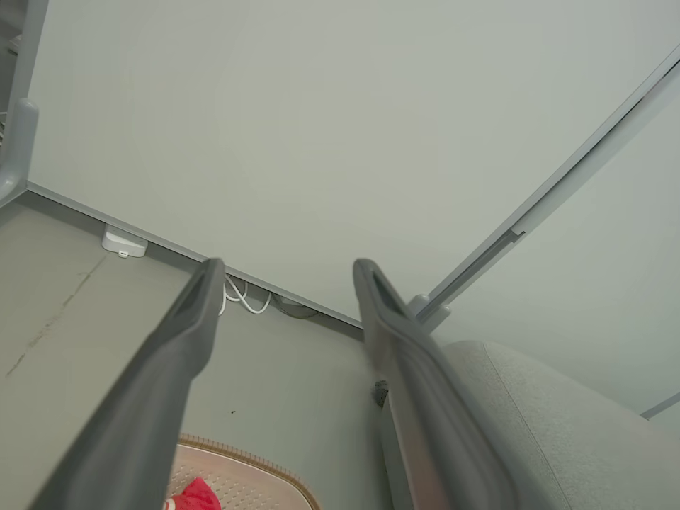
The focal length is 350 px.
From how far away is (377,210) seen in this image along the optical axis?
29.56 inches

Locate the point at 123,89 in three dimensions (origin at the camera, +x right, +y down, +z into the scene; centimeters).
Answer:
(-37.3, -28.8, 54.5)

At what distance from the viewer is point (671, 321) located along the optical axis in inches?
41.02

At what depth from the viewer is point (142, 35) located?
505 mm

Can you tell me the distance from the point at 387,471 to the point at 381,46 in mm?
770

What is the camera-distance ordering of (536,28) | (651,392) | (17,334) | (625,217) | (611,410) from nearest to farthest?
(17,334)
(536,28)
(611,410)
(625,217)
(651,392)

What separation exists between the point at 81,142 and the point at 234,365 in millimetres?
526

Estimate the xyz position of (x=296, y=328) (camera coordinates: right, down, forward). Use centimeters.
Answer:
(-11.3, 19.0, 89.0)

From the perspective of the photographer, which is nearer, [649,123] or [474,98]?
[474,98]

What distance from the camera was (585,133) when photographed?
71.3 cm

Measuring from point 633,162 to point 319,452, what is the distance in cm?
86.5

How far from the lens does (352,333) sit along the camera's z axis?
1.019 m

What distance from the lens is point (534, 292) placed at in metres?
0.943

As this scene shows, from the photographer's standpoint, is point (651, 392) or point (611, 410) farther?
point (651, 392)

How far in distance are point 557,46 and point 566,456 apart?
2.118 ft

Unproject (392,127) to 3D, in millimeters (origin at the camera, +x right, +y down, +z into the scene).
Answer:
(97, -239, 653)

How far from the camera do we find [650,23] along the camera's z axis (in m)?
0.605

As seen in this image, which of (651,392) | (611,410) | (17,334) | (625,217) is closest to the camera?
(17,334)

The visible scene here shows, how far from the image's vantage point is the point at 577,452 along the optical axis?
49.9cm

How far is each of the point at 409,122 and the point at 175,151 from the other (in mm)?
445

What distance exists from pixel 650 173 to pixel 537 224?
0.776 ft

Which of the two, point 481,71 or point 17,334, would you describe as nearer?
point 17,334

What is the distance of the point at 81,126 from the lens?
22.28 inches
